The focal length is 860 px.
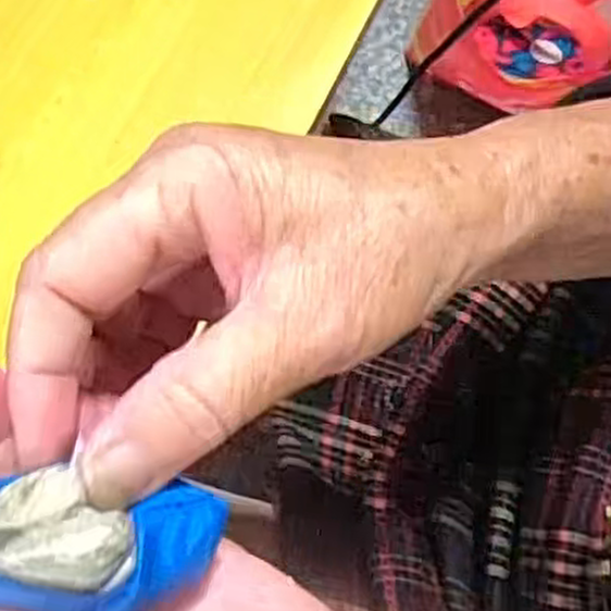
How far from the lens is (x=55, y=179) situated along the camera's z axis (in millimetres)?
330

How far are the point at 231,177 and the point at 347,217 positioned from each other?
27mm

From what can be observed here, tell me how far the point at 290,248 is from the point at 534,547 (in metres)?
0.202

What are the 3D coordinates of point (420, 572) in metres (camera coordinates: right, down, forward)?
(0.046, 0.108, 0.361)

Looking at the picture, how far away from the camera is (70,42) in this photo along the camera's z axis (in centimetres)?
35.3

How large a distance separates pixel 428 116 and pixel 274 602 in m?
0.777

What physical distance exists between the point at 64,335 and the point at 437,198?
0.295 ft

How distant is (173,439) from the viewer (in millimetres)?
185

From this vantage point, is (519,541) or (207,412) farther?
(519,541)

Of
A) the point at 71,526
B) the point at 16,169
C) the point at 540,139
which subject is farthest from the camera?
the point at 16,169

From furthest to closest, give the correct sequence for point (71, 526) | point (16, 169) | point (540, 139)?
point (16, 169), point (540, 139), point (71, 526)

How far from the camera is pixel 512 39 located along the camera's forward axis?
85.8 centimetres

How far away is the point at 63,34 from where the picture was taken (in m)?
0.355

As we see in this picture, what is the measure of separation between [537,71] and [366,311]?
29.96 inches

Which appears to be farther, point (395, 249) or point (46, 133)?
point (46, 133)

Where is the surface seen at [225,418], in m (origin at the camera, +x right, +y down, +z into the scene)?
(-0.017, 0.024, 0.186)

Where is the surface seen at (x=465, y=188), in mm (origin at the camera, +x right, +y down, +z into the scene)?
(38, -28, 205)

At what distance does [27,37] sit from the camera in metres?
0.353

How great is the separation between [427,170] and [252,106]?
0.537 ft

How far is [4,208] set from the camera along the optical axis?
325mm

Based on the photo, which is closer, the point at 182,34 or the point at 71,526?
the point at 71,526

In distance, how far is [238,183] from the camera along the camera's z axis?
0.608ft

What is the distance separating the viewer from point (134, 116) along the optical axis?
34.1 centimetres
